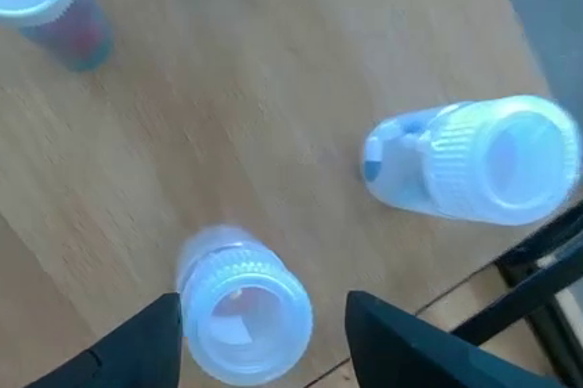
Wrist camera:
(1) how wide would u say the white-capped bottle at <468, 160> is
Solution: 3.2cm
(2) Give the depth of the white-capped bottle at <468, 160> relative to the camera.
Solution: 10.9cm
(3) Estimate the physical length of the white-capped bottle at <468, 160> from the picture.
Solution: 6.7cm
